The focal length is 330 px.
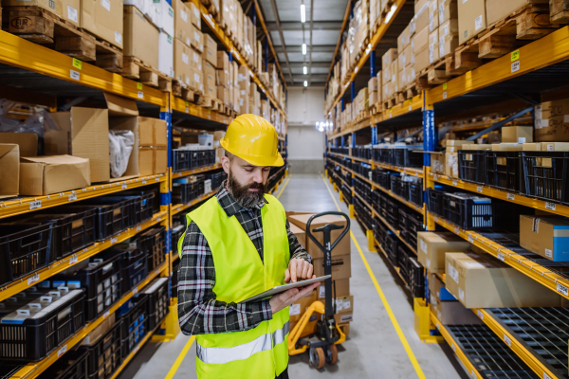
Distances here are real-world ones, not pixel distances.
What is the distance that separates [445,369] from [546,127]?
2184mm

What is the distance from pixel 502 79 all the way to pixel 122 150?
2.88 metres

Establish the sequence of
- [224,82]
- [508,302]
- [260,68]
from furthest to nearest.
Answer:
[260,68] → [224,82] → [508,302]

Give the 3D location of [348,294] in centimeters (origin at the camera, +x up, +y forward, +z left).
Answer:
(-112, 351, -69)

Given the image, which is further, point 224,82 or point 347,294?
point 224,82

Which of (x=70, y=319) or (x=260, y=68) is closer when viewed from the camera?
(x=70, y=319)

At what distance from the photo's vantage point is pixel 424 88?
3.40 metres

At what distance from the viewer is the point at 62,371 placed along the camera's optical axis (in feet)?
6.64

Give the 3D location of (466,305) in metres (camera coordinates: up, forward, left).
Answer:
(-0.86, 2.43, -1.35)

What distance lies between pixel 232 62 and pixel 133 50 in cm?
369

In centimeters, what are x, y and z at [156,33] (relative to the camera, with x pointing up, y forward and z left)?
(144, 302, 119)

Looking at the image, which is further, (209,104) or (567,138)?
(209,104)

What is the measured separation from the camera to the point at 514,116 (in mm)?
3031

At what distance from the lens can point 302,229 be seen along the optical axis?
11.7ft

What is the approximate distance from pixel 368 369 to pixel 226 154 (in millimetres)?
2372

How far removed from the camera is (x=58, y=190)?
193cm

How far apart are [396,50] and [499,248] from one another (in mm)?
3653

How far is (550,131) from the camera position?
2.45 meters

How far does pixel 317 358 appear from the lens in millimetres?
2934

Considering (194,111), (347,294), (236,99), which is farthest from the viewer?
(236,99)

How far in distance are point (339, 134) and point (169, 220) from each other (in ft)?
32.3

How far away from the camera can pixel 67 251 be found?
6.81 ft

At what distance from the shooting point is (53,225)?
1.95m
